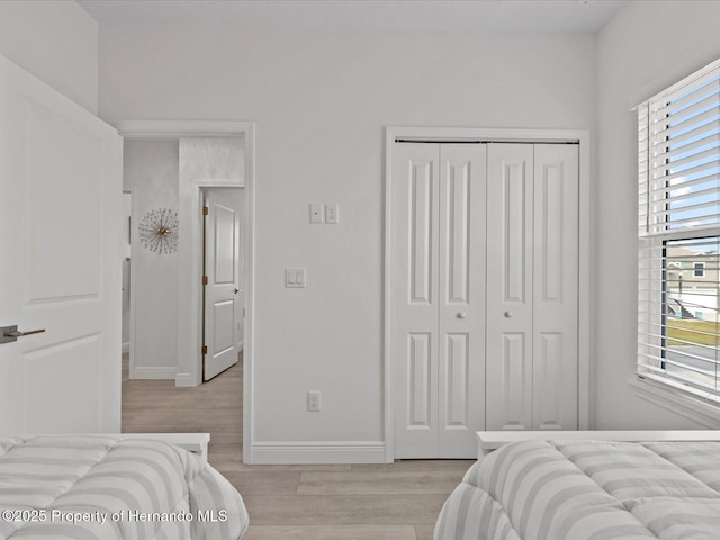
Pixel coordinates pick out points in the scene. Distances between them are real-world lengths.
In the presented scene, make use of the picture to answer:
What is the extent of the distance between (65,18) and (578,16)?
2.85 m

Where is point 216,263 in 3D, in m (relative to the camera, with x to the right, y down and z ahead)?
(-1.55, -0.07, 5.47)

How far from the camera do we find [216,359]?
542cm

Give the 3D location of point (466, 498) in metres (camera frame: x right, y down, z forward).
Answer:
(0.32, 0.69, 1.52)

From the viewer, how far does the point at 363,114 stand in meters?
3.06

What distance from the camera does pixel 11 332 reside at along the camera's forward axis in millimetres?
2039

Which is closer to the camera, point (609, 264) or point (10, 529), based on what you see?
point (10, 529)

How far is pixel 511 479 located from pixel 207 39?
9.55 feet

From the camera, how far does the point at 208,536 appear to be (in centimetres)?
129

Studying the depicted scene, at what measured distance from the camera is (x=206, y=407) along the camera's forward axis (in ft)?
14.0

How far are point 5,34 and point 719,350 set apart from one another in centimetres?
338

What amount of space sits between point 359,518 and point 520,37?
2.85 m

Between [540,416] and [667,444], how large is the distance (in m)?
1.78

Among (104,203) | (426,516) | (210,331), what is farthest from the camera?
(210,331)

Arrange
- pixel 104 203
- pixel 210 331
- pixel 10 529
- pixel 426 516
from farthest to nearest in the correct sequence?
pixel 210 331 → pixel 104 203 → pixel 426 516 → pixel 10 529

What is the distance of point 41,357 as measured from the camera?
7.41 feet

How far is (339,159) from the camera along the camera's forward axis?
10.0ft

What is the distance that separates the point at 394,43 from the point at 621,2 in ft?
4.13

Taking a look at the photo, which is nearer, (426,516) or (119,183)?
(426,516)

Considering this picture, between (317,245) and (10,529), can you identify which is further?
(317,245)

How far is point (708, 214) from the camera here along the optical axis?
2201 mm

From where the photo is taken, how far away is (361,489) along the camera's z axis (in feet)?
8.63

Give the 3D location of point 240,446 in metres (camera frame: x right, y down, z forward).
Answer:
(-0.78, 1.15, 3.29)
